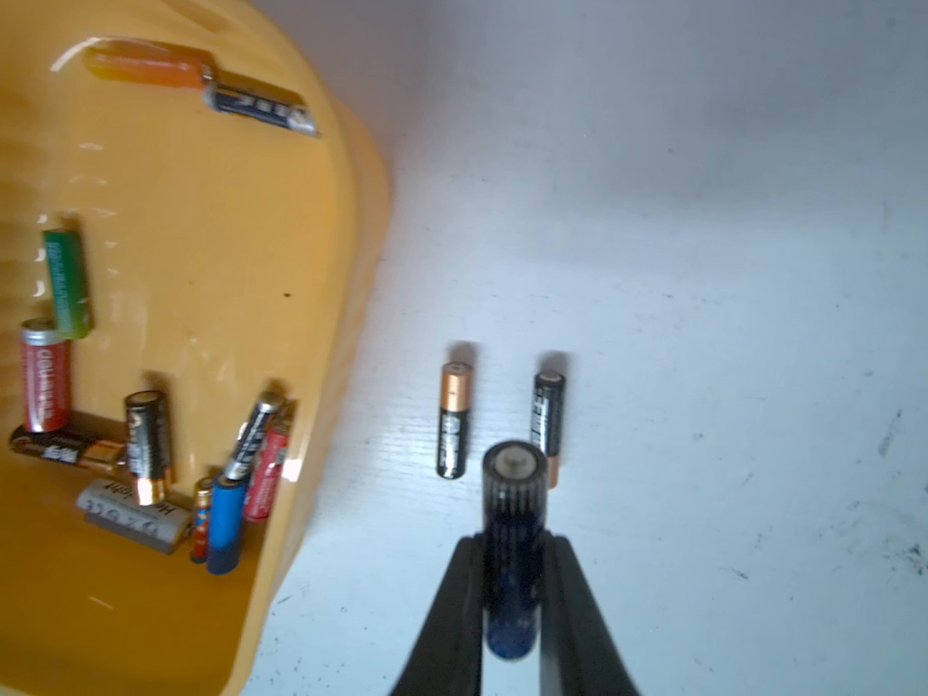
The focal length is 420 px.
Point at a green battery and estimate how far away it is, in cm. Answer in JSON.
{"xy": [63, 242], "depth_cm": 17.2}
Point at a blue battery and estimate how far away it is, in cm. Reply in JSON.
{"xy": [226, 526], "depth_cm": 19.2}
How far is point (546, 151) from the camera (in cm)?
16.2
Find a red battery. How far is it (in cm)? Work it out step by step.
Location: (42, 346)
Opposite edges: (44, 318), (47, 431)
Size in the image = sqrt((47 - 44)**2 + (431 - 318)**2) = 113 px
True size ~ 4.9 cm
Distance from the camera = focal length * true size / size in the image = 420 * 4.9 / 113 = 18.2 cm
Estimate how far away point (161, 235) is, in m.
0.174
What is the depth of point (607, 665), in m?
0.060
